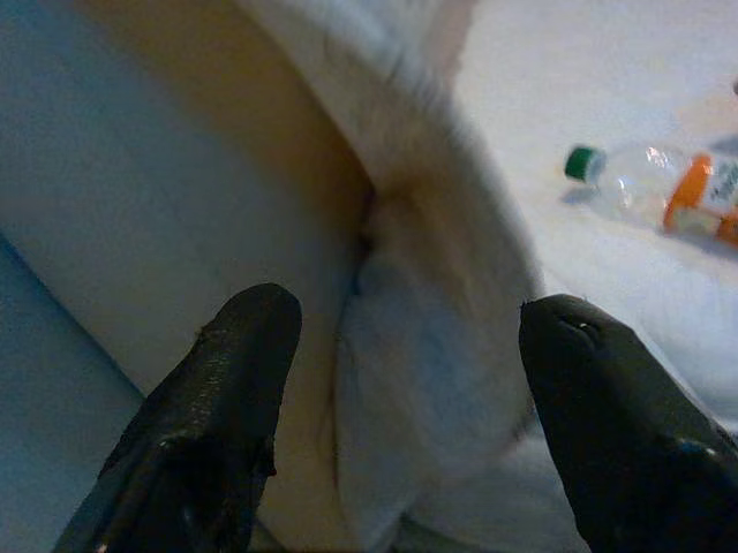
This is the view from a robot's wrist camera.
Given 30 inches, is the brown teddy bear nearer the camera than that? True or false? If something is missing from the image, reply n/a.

n/a

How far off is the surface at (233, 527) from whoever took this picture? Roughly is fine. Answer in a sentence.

The estimated depth of the surface at (233, 527) from the camera is 3 inches.

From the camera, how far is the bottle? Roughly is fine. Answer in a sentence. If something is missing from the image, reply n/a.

The camera is separated from the bottle by 14 inches.

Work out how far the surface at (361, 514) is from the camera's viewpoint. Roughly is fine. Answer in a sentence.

The surface at (361, 514) is at a depth of 15 inches.

